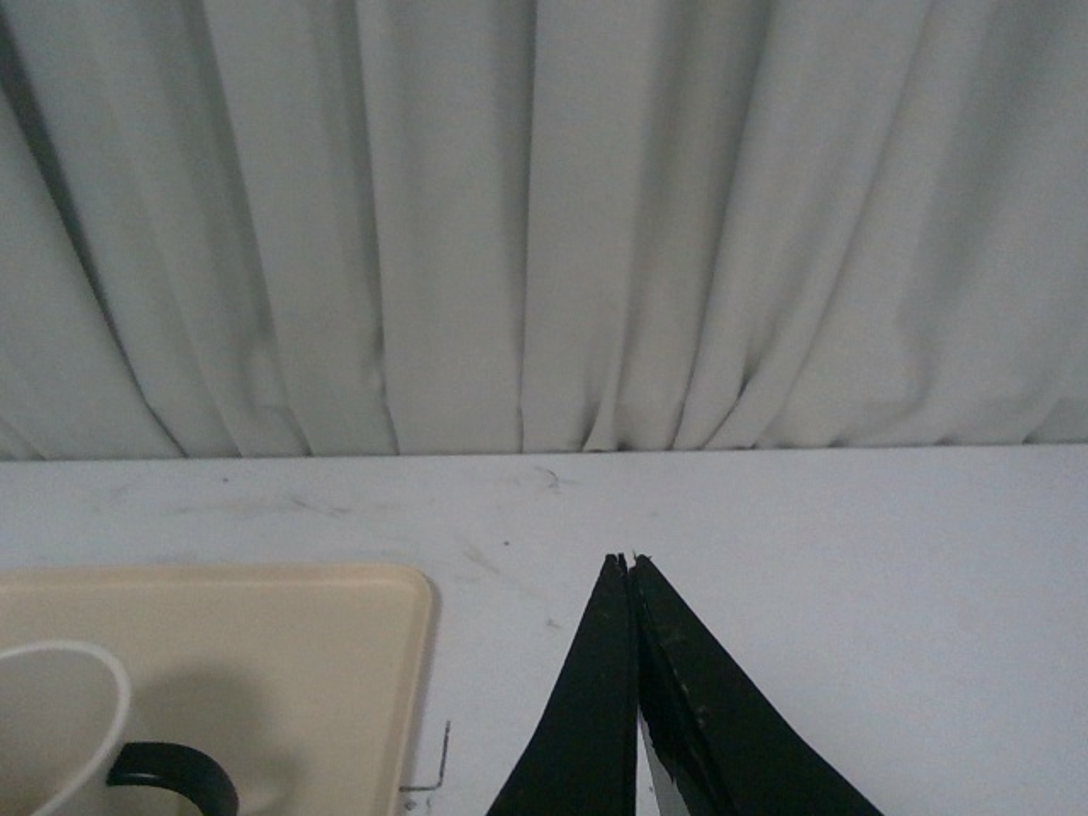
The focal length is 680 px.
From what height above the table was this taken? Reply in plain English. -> The camera is at 330 millimetres.
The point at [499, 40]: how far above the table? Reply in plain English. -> It's 305 millimetres up.
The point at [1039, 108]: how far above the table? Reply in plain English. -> Its height is 270 millimetres.
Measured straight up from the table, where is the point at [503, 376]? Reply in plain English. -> It's 86 millimetres up.
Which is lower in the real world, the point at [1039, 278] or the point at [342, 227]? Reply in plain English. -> The point at [1039, 278] is lower.
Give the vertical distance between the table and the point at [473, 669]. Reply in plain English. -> Its height is 0 millimetres.
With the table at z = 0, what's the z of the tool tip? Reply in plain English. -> The drop is 257 millimetres.
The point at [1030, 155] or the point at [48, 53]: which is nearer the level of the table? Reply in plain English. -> The point at [1030, 155] is lower.
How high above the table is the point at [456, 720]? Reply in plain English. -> Its height is 0 millimetres.
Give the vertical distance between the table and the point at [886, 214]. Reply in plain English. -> It's 206 millimetres up.
